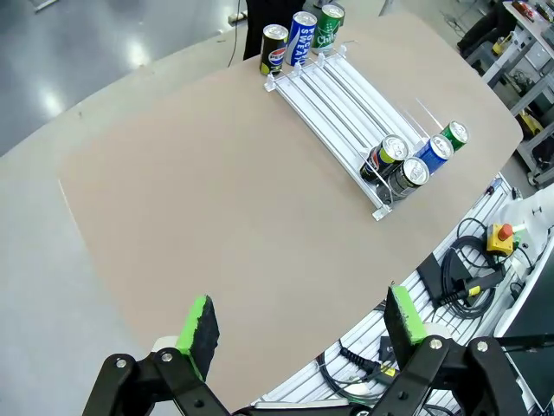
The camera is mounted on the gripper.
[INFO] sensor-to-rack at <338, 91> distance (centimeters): 68.2
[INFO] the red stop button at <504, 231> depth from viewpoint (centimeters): 69.8
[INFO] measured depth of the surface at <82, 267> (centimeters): 127.0
